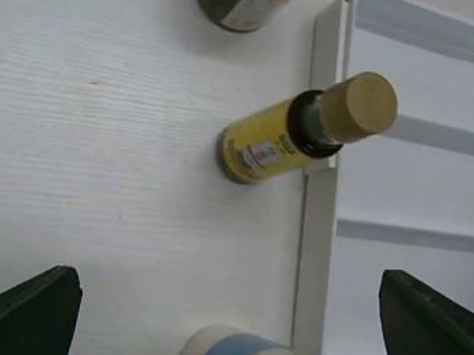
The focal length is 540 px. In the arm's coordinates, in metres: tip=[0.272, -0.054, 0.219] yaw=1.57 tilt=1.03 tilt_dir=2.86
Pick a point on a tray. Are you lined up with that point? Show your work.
Tray: at (471, 197)
Going straight down, the gripper lands at: (101, 272)
Error right in the image ~ 0.300 m
Error up in the image ~ 0.062 m
Image right, in the arm's axes = (cos(yaw), sin(yaw)) = (cos(1.57), sin(1.57)) = (0.001, 1.000)
Image up, in the arm's axes = (-sin(yaw), cos(yaw)) = (-1.000, 0.001)
Move = error right * image right + error up * image up = 0.300 * (0.001, 1.000) + 0.062 * (-1.000, 0.001) = (-0.062, 0.300) m
Target = tip + move = (0.272, -0.054) + (-0.062, 0.300) = (0.210, 0.246) m
Distance to move = sqrt((-0.062)**2 + 0.300**2) = 0.306 m
Lined up (within 0.02 m)? 0.306 >= 0.02, so no
